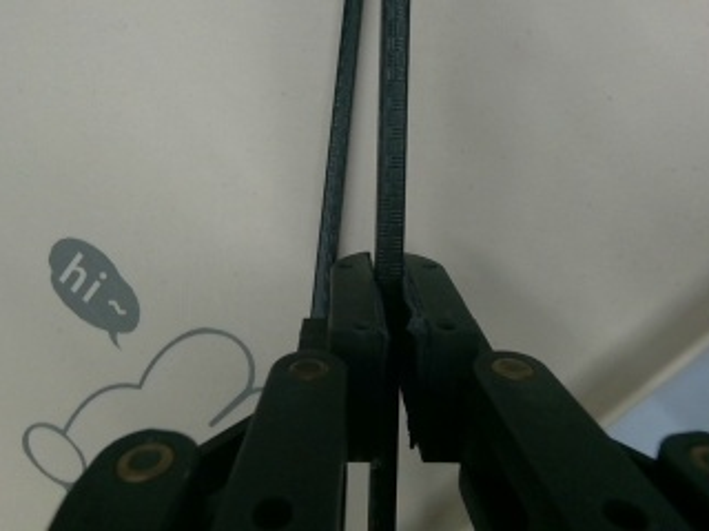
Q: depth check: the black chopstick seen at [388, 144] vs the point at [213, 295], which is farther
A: point at [213, 295]
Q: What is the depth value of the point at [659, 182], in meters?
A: 0.119
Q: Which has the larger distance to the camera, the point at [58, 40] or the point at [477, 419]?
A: point at [58, 40]
